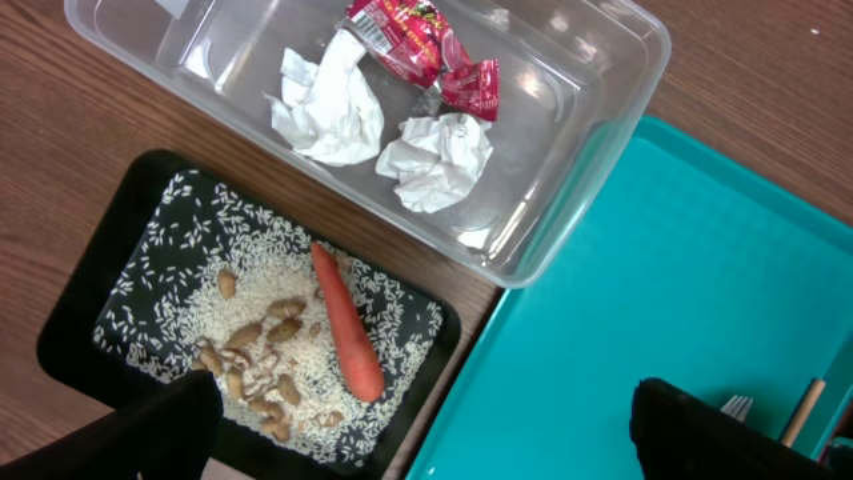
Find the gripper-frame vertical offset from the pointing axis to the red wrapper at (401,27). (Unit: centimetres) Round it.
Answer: For the arm to point straight at the red wrapper at (401,27), its up/down shift in the gripper's own frame is 7 cm up.
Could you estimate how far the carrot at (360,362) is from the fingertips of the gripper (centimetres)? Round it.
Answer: From the end effector fingertips to the carrot it is 25 cm.
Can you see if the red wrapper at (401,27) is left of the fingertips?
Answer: Yes.
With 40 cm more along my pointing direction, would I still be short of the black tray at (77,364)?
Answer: No.
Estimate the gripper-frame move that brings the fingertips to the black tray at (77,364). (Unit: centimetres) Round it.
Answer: In the end effector's frame, the offset from the fingertips to the black tray at (77,364) is 28 cm left, 17 cm down and 19 cm forward.
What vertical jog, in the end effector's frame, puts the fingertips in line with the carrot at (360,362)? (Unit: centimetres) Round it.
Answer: The gripper's vertical error to the carrot at (360,362), expressed in its own frame, is 15 cm down.
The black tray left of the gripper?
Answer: Yes.
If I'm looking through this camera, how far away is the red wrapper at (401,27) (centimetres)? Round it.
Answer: The image puts the red wrapper at (401,27) at a depth of 32 cm.
